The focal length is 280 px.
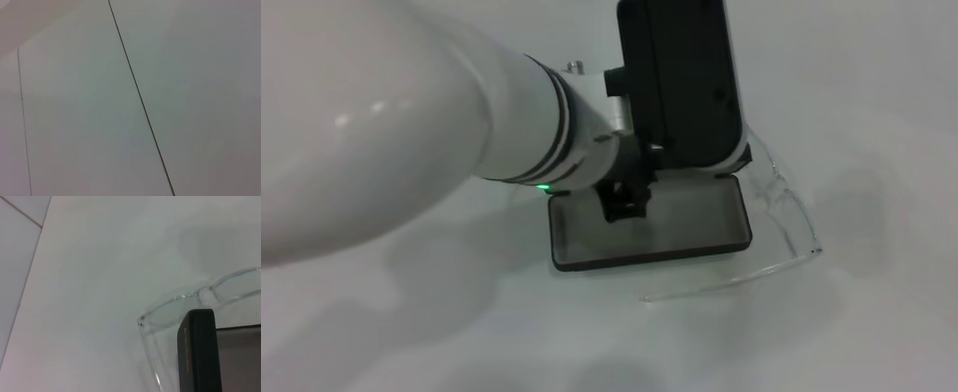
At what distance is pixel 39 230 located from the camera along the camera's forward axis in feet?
1.565

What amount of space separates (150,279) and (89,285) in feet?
0.309

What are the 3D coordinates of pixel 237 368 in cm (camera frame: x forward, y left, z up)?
(26.9, -10.1, -7.1)

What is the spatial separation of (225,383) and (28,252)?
35.1 centimetres

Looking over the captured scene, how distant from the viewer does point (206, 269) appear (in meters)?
0.321

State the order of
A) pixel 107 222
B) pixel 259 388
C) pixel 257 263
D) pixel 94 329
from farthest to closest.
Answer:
pixel 107 222 > pixel 94 329 > pixel 257 263 > pixel 259 388

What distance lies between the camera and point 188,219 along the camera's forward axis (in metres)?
0.357

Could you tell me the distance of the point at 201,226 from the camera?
0.344 m

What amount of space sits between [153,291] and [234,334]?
108mm

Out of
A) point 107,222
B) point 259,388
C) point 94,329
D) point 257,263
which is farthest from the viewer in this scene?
point 107,222

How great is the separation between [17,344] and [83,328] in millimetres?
114

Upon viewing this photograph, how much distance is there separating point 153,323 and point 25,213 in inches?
11.09

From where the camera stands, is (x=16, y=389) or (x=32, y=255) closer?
(x=16, y=389)

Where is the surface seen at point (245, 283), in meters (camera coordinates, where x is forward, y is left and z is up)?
(0.294, -0.120, 0.011)

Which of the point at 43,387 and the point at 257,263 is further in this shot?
the point at 43,387

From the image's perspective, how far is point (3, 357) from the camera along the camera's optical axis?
1.372ft

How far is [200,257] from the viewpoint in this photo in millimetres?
330

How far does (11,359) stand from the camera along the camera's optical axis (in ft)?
1.347

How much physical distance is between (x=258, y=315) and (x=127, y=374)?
0.502ft

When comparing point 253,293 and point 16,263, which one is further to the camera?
point 16,263

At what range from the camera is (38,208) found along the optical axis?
1.558 feet

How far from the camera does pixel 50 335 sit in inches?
15.49

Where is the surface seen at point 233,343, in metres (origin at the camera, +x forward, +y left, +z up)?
(0.277, -0.101, -0.048)
